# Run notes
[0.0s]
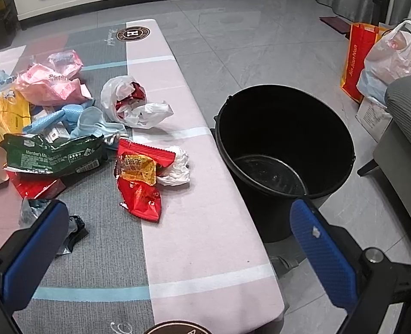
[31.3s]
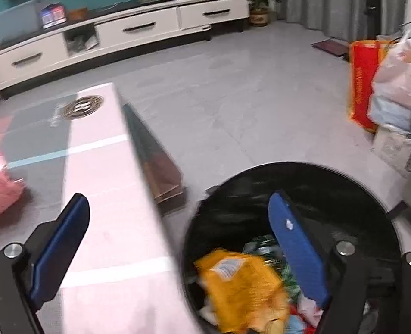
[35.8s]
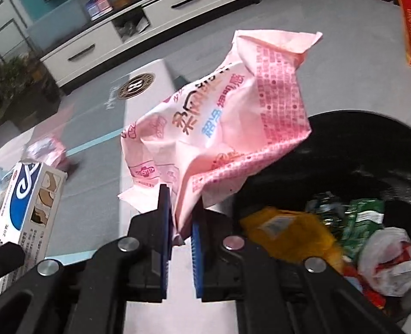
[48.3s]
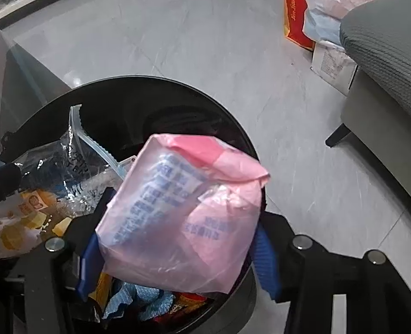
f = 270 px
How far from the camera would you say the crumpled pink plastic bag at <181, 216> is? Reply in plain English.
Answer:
Depth: 0.09 metres.
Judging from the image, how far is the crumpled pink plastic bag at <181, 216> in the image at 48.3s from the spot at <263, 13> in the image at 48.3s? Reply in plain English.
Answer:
About 1.26 metres, straight-line.
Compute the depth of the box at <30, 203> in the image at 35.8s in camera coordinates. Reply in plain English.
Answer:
Around 0.16 metres.
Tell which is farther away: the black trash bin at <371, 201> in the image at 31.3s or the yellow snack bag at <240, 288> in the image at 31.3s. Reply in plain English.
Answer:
It would be the black trash bin.
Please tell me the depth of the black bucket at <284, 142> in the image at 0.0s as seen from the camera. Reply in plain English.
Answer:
0.52 metres from the camera.
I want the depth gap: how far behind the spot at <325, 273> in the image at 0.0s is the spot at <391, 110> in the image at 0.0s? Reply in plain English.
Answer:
Roughly 0.52 metres.
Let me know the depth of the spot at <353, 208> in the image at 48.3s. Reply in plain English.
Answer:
Somewhere near 0.59 metres.
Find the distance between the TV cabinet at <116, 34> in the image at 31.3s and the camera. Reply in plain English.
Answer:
Close to 1.59 metres.
